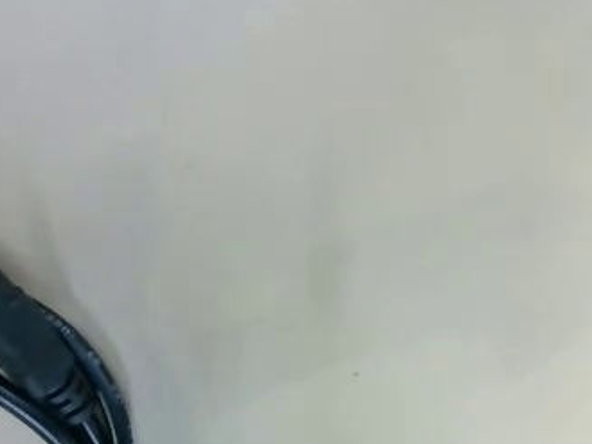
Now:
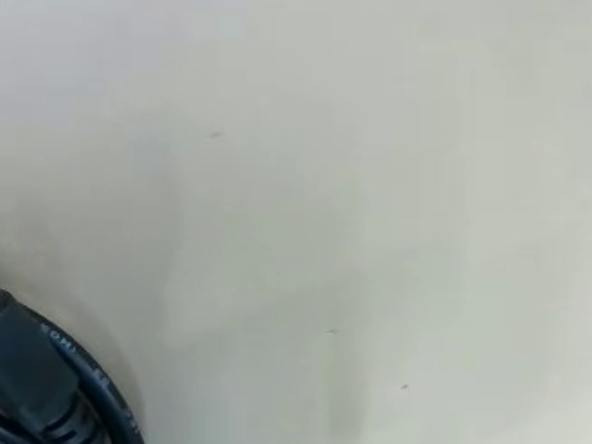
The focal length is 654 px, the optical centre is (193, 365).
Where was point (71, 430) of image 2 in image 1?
[67, 398]
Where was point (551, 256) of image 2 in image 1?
[483, 267]
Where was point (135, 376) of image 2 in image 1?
[123, 359]
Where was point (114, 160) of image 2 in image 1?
[107, 187]
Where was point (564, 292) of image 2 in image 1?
[497, 299]
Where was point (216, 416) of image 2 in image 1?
[189, 395]
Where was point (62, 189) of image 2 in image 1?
[66, 208]
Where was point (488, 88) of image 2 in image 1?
[421, 125]
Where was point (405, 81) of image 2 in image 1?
[347, 121]
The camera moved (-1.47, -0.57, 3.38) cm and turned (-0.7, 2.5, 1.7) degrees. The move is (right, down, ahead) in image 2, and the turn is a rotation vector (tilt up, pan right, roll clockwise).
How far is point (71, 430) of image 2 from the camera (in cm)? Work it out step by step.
In image 1: (67, 398)
Lens distortion: small
Without the rotation = (67, 398) rotated by (0.7, -2.5, -1.7) degrees = (38, 394)
Shift in y = 394 - 430 = -36 px
Pixels from centre = 394 - 365 = 29 px
Depth = (focal length * move down - pixels from centre * move ahead) / shift = (654 * (-0.57) - 29 * 3.38) / (-36) = (-372.78 - 98.02) / (-36) = -470.8 / (-36) = 13.1 cm
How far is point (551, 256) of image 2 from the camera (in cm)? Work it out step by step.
In image 1: (483, 267)
Lens distortion: too large to triangulate
Depth by eye ≈ 14.8 cm
